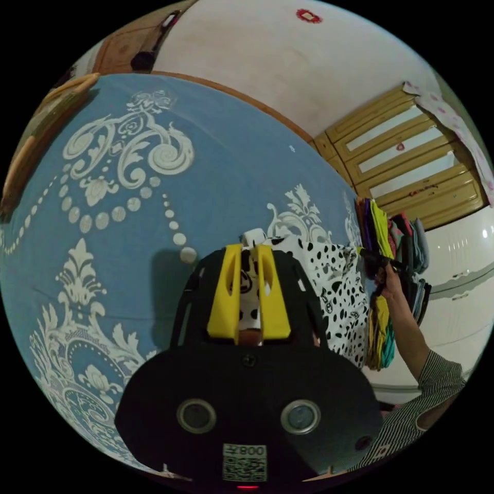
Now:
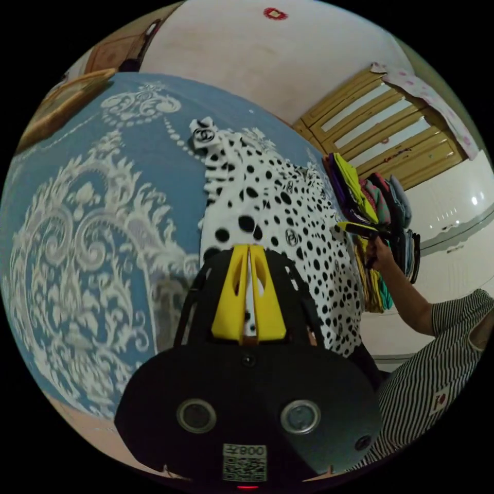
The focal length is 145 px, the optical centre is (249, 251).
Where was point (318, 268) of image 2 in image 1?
hidden
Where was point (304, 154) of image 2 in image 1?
[342, 207]
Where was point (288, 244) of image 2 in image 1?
hidden
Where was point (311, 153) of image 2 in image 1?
[347, 200]
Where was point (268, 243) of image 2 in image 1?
hidden
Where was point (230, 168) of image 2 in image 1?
hidden
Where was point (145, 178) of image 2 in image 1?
hidden
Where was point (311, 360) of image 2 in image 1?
on the gripper
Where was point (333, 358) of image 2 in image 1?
on the gripper
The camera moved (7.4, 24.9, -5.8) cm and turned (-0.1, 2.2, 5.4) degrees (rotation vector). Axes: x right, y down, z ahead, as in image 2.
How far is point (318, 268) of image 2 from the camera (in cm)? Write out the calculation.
In image 1: hidden, so can't triangulate
Depth by eye: about 34.5 cm
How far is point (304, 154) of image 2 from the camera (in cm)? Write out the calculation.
In image 1: (342, 207)
Lens distortion: too large to triangulate
Depth by eye: about 56.6 cm
